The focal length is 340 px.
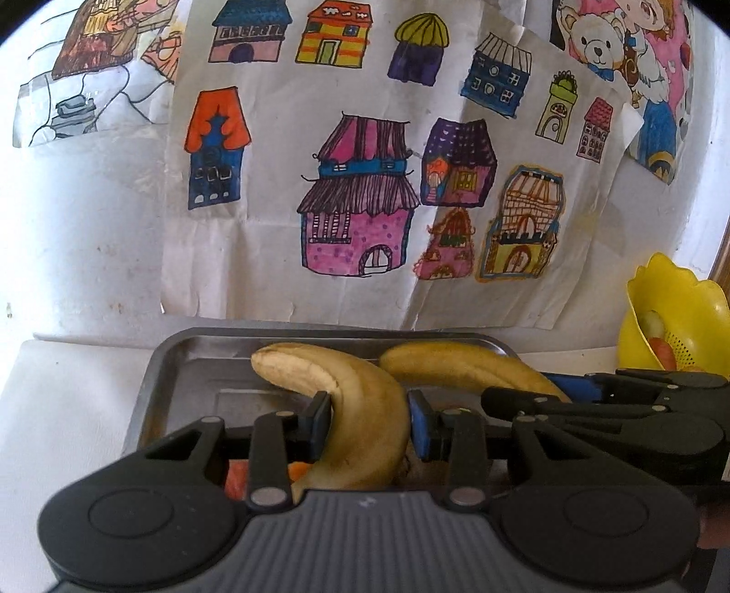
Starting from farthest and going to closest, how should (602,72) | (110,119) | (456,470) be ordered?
1. (602,72)
2. (110,119)
3. (456,470)

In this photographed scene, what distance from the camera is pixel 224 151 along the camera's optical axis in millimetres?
182

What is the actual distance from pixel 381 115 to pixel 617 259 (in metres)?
0.31

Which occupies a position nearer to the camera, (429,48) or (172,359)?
(429,48)

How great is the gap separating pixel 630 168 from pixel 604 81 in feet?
0.33

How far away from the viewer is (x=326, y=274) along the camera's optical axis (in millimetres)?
238

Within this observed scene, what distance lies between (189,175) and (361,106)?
0.12m

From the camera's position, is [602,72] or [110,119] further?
[602,72]

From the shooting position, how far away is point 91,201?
17.1 cm

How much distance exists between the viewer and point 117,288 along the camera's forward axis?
212 mm

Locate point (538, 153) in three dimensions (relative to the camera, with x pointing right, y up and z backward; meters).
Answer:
(0.135, 0.129, -0.221)

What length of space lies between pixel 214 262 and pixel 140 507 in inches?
7.59

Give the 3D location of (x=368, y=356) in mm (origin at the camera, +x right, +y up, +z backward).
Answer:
(0, -33, -272)

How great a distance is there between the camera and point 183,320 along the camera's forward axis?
23.8 centimetres

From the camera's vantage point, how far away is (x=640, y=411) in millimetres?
106

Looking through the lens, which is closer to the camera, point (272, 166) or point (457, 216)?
point (272, 166)

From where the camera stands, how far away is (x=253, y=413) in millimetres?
213

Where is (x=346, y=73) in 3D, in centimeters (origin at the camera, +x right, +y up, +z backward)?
(-1.3, 14.9, -16.8)

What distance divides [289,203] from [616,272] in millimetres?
363

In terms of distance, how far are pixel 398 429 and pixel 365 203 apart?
14.9 centimetres

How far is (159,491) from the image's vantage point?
0.173 ft

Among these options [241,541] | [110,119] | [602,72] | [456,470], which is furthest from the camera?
[602,72]

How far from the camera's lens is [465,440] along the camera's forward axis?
8.3 centimetres
